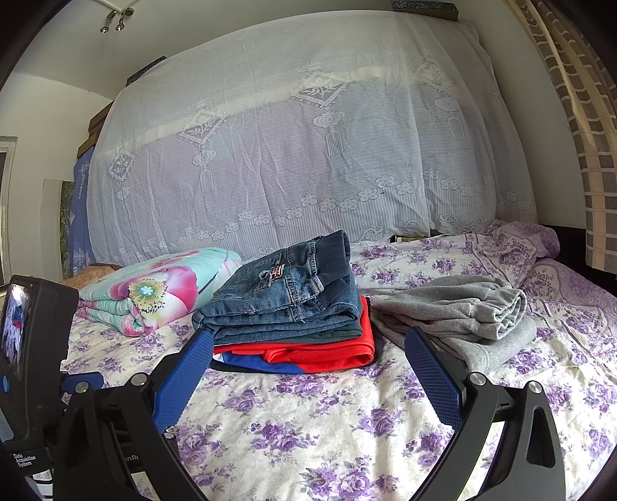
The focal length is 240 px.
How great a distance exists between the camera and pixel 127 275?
51.3cm

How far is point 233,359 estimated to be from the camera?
12.25 inches

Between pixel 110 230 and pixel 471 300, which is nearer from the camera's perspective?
pixel 471 300

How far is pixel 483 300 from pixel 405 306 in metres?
0.131

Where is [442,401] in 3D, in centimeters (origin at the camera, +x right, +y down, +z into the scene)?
(4.7, 5.0, 6.5)

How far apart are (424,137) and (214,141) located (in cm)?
68.6

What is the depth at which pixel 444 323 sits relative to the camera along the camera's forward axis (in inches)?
11.29

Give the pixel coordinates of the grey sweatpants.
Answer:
[462,312]

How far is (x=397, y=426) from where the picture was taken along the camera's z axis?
182 mm

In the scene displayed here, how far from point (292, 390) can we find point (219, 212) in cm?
65.7

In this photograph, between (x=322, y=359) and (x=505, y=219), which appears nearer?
(x=322, y=359)

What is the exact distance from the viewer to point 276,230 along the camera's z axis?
2.421 ft

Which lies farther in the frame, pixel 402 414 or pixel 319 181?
pixel 319 181

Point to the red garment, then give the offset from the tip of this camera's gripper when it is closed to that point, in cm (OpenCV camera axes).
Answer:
[331, 351], offset (2.6, 7.6, 15.8)

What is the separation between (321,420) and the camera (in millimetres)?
207

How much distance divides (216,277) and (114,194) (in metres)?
0.731

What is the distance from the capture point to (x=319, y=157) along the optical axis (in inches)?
25.69

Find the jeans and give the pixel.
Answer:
(285, 301)

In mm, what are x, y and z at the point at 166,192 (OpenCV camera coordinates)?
(-545, -269, 757)

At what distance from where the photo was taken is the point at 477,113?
517 millimetres

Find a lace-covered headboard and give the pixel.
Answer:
[292, 147]
